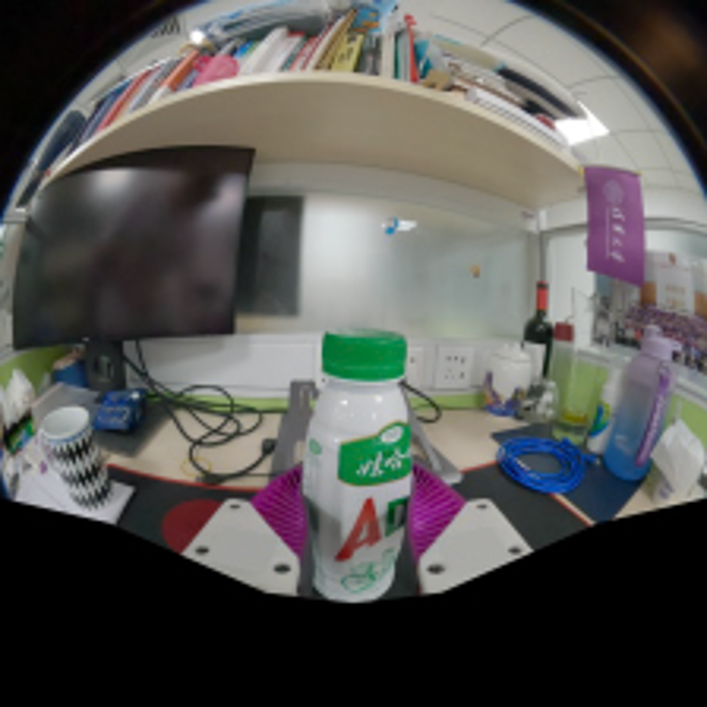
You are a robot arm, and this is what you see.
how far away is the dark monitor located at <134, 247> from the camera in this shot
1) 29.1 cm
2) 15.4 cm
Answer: 1
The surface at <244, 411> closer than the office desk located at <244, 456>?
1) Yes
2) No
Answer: 2
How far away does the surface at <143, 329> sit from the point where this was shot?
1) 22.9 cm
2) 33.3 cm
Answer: 2
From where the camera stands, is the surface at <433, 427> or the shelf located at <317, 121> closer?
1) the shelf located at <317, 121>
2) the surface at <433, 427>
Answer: 1
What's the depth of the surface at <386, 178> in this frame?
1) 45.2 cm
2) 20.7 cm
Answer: 1
